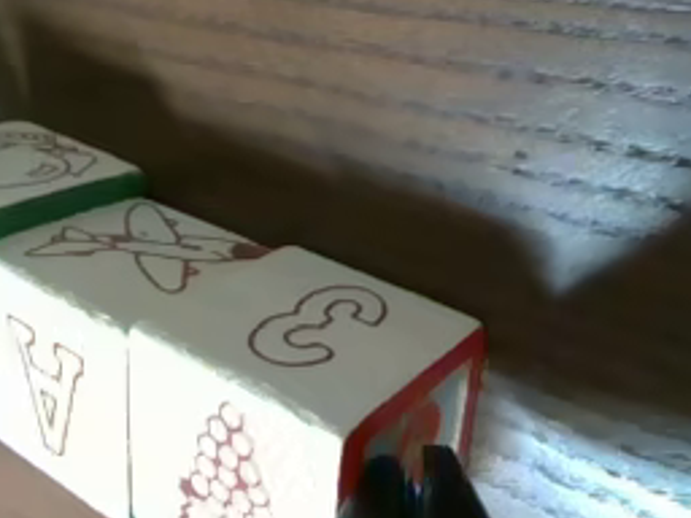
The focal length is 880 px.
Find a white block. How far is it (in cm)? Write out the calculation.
Location: (112, 265)
Endpoints: (23, 453), (146, 201)
Span in the image = √((146 - 23)² + (453 - 201)²) = 280 px
Actual span ≈ 3.8 cm
Depth = focal length × actual span / span in the image = 880 × 3.8 / 280 = 11.9 cm
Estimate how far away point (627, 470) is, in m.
0.101
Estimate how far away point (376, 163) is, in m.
0.109
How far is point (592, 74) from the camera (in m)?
0.090
